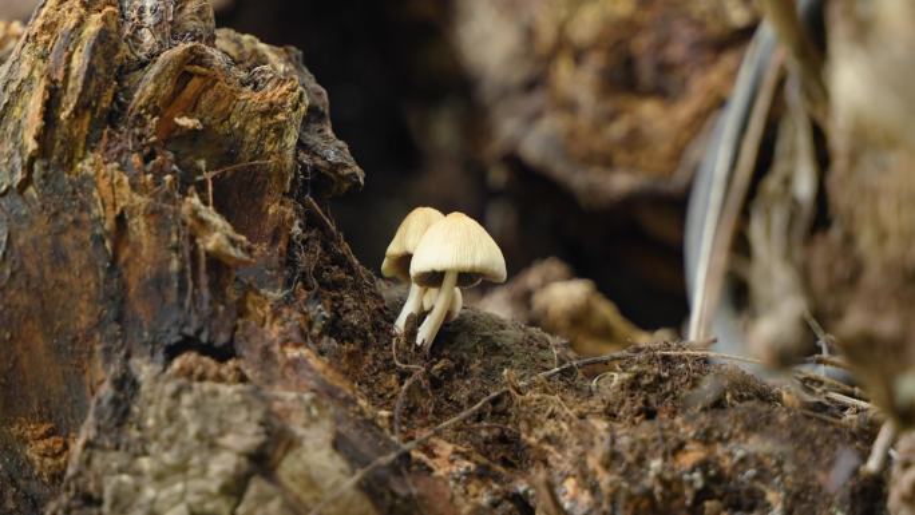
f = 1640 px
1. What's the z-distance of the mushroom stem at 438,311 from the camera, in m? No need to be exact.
0.30 meters from the camera.
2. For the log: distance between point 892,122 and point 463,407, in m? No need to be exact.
roughly 0.10 meters
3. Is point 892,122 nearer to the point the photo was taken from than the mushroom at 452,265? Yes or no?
Yes.
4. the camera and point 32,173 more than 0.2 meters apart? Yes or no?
Yes.
